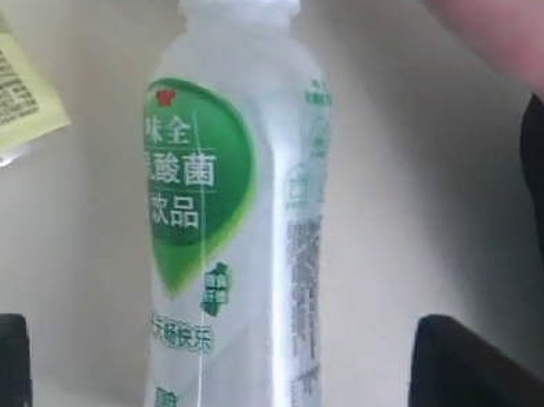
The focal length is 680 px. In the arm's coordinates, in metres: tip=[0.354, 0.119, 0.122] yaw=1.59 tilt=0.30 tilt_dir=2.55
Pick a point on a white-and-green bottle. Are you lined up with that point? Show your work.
White-and-green bottle: pixel (221, 231)
Where the gripper would land: (165, 248)
Offset right in the picture ≈ 0.015 m
Offset up in the picture ≈ 0.008 m
Picture right, in the arm's axes = (cos(yaw), sin(yaw)) = (cos(1.59), sin(1.59)) = (-0.019, 1.000)
Picture up, in the arm's axes = (-sin(yaw), cos(yaw)) = (-1.000, -0.019)
Move = offset right × picture right + offset up × picture up = 0.015 × (-0.019, 1.000) + 0.008 × (-1.000, -0.019) = (-0.008, 0.015) m
Goal = tip + move = (0.354, 0.119) + (-0.008, 0.015) = (0.346, 0.134) m
Length of the move = √((-0.008)² + 0.015²) = 0.017 m
Lined up (within 0.02 m)? 0.017 < 0.02, so yes
